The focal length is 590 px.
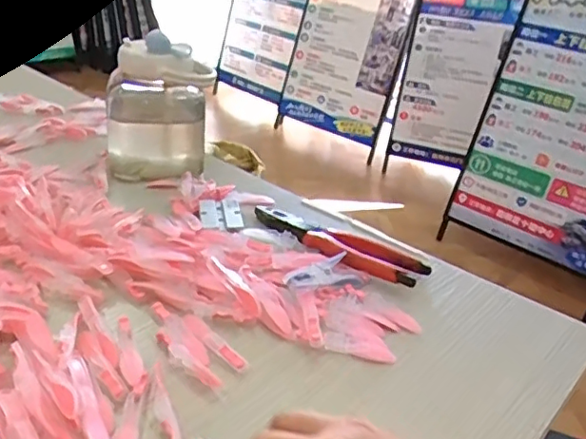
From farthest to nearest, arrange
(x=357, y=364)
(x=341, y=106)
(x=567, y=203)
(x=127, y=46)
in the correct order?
(x=341, y=106) > (x=567, y=203) > (x=127, y=46) > (x=357, y=364)

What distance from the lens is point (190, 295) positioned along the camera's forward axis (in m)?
0.486

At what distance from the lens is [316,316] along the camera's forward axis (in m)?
0.461

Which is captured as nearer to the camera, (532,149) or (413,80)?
(532,149)

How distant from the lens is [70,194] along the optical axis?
605 millimetres

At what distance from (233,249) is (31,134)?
384mm

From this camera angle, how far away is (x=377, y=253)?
555 mm

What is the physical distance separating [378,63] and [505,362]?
7.618 feet

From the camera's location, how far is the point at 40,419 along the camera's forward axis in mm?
349

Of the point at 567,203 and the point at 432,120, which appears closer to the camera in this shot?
the point at 567,203

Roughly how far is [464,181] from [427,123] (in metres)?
0.600

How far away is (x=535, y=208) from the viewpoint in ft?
6.136

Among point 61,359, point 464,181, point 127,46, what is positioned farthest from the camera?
point 464,181

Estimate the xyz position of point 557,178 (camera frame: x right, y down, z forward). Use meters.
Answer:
(0.813, -0.127, 1.816)

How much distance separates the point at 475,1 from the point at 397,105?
0.513 meters

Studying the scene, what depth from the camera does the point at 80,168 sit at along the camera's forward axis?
68.9 cm

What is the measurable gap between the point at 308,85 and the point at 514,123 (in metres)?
1.199

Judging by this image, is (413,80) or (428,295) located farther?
(413,80)

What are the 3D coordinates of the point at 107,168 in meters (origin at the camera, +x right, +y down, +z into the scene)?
(-0.213, -0.058, 0.677)

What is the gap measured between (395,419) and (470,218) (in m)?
1.685

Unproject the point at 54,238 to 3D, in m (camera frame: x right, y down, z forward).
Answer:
(-0.215, 0.017, 0.535)

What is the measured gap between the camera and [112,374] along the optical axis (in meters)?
0.400

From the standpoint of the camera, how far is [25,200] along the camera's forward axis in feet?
1.865
